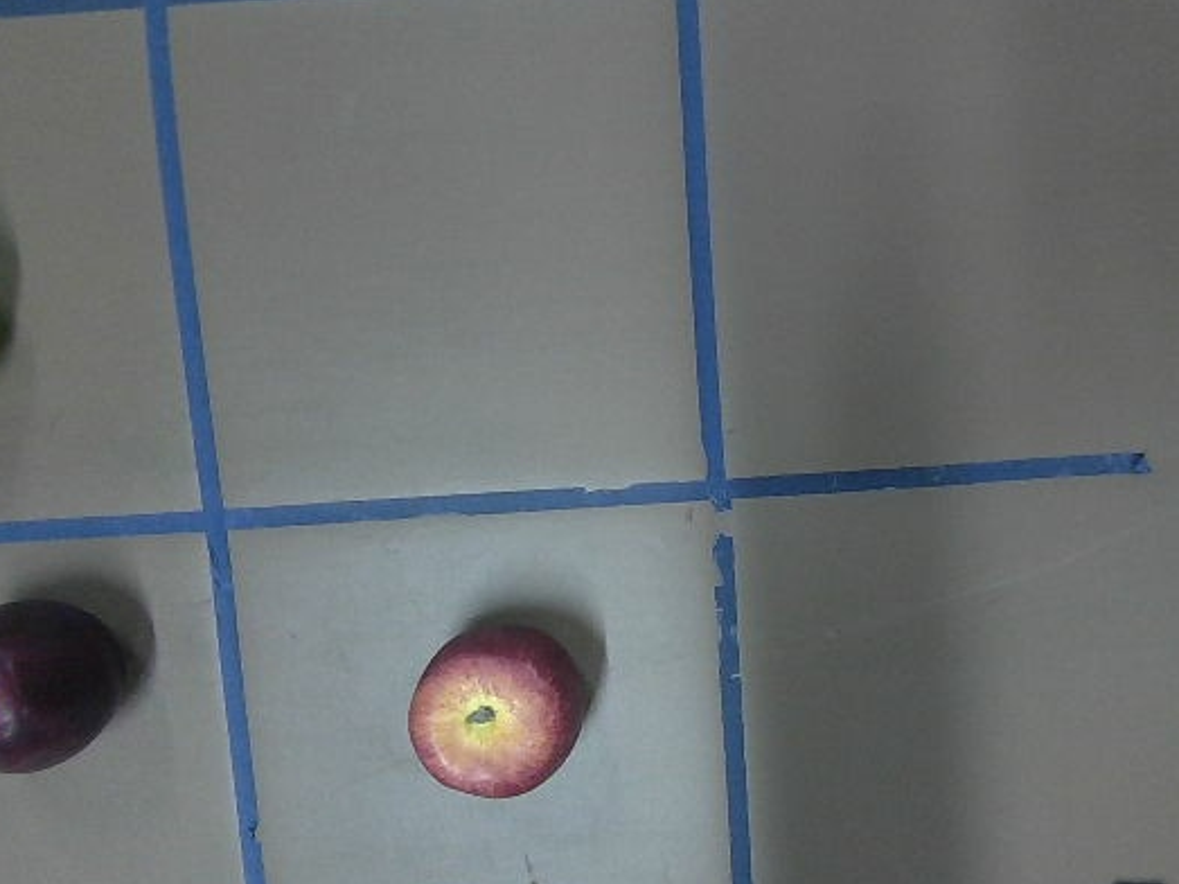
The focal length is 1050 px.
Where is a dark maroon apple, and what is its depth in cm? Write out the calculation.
Location: (43, 682)
Edges: (54, 600), (54, 765)
Apparent span = 765 - 600 = 165 px
True span: about 7.6 cm
Depth = focal length * true span / apparent span = 1050 * 7.6 / 165 = 48.4 cm
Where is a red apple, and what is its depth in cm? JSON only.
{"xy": [494, 711], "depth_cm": 44.9}
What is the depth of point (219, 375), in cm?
48.9
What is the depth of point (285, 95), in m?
0.474
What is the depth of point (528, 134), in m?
0.477
